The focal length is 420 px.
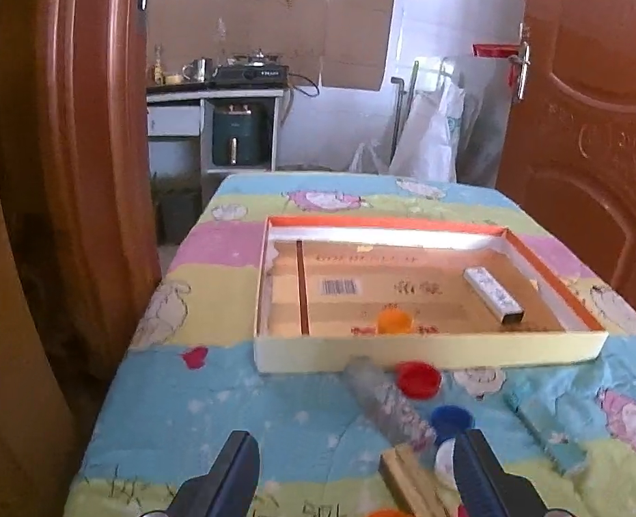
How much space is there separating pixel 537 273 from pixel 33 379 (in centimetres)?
47.0

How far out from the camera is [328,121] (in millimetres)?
2191

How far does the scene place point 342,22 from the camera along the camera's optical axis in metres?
2.007

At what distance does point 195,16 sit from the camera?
194.2 cm

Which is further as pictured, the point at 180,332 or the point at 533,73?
the point at 533,73

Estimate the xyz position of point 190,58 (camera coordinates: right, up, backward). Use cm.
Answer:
(-70.1, 110.9, -204.0)

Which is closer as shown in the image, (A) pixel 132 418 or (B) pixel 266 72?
(A) pixel 132 418

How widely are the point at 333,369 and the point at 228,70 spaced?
1.677 m

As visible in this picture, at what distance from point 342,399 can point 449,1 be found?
2.389 meters

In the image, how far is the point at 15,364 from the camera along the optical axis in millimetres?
181

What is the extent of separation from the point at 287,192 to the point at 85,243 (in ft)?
1.426

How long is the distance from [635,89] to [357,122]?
167.3 cm

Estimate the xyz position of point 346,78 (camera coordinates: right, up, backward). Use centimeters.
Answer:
(13.1, 98.8, -213.8)

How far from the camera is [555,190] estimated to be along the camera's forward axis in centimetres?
94.3

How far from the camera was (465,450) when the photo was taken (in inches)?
3.80

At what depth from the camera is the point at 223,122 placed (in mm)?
1835

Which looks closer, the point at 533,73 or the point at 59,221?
the point at 59,221

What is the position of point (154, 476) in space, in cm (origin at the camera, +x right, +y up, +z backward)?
(-9.7, -11.9, -20.2)

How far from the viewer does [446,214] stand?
2.075 feet

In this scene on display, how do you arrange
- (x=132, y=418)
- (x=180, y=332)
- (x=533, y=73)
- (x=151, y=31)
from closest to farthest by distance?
1. (x=132, y=418)
2. (x=180, y=332)
3. (x=533, y=73)
4. (x=151, y=31)

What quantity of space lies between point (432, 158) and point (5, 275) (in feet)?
5.229

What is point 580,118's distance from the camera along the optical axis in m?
0.826

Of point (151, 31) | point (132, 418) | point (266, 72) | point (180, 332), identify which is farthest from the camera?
point (151, 31)
